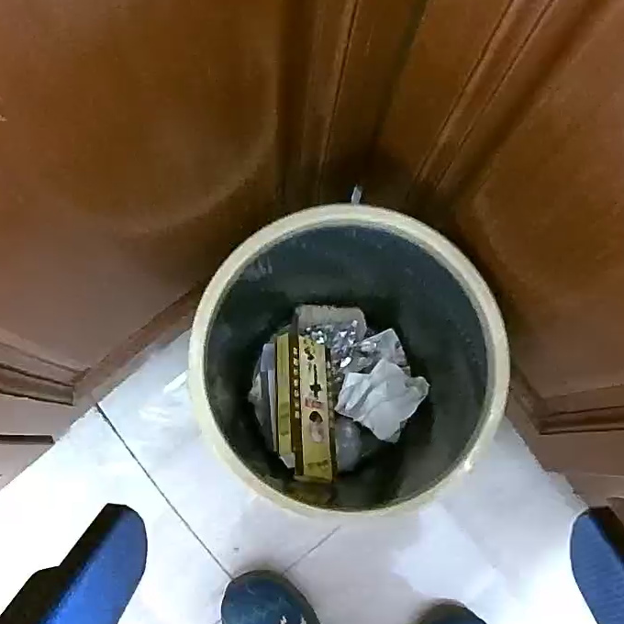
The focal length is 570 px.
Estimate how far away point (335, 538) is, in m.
0.642
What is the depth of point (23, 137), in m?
0.188
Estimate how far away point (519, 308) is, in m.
0.493
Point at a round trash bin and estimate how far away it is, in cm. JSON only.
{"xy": [378, 260], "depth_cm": 51.4}
